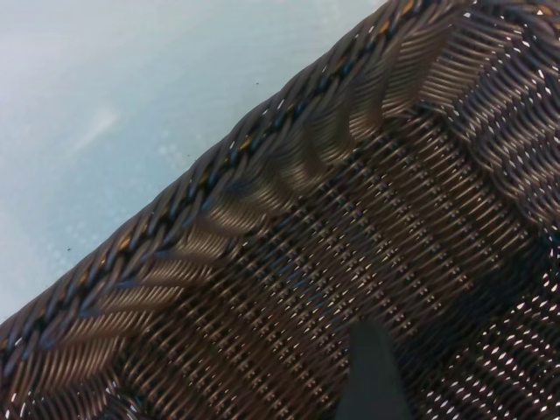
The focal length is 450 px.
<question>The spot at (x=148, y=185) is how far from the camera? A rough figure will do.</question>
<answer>0.25 metres</answer>
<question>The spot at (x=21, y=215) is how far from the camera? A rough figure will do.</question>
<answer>0.25 metres</answer>
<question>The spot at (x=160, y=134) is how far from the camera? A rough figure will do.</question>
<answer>0.24 metres</answer>
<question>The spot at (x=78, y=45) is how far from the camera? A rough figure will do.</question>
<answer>0.24 metres</answer>
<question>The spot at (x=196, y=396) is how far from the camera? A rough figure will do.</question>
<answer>0.26 metres</answer>
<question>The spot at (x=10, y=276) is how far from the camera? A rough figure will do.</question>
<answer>0.25 metres</answer>
